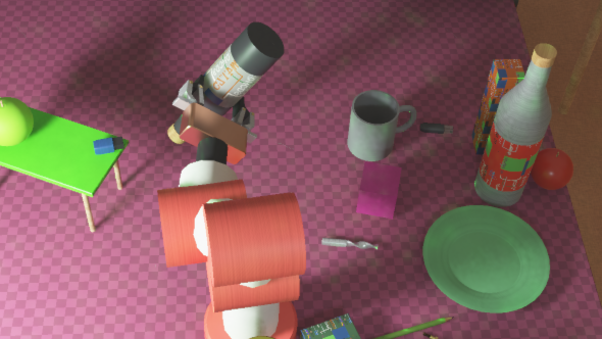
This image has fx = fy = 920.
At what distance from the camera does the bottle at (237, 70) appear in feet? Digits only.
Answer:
4.0
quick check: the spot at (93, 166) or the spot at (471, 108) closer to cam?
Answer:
spot at (93, 166)
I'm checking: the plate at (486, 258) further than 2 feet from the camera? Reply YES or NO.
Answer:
YES.
